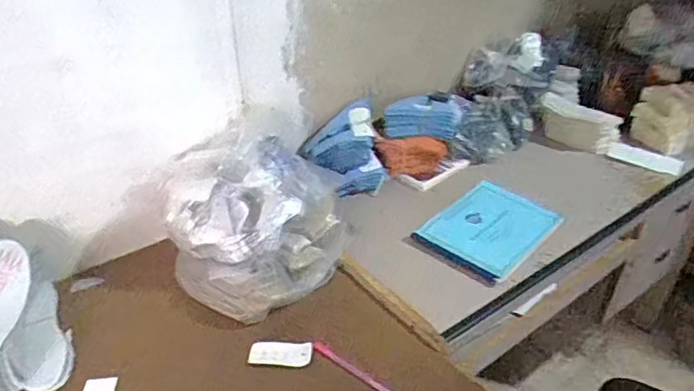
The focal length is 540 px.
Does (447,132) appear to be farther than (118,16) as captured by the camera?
Yes

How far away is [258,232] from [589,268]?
749 millimetres

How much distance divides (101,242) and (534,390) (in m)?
1.421

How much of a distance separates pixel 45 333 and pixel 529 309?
93.0 centimetres

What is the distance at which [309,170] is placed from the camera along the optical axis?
1146mm

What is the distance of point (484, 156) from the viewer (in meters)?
1.433

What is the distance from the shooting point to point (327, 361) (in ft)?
3.005

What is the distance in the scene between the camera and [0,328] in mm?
846

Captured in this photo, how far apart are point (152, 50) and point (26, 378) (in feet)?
2.170

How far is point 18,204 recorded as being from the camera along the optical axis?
3.313ft

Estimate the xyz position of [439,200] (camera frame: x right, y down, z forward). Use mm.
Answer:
(227, 13, 1332)

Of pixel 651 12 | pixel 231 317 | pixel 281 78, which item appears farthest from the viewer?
pixel 651 12

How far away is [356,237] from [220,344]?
1.108 feet

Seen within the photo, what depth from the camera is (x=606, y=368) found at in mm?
1845

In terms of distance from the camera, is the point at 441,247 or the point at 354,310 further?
the point at 441,247

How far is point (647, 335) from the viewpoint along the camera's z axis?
182.1cm

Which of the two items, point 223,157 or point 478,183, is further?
point 478,183

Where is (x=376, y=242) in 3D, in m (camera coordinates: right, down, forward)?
(0.062, 0.099, 1.133)

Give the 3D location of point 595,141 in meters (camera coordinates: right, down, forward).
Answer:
(0.683, -0.148, 1.491)

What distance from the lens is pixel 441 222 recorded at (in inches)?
46.45

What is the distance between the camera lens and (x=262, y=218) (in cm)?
103.1

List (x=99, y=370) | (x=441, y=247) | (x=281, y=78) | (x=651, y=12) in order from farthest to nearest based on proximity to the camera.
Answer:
(x=651, y=12) → (x=281, y=78) → (x=441, y=247) → (x=99, y=370)

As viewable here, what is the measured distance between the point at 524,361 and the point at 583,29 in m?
1.068
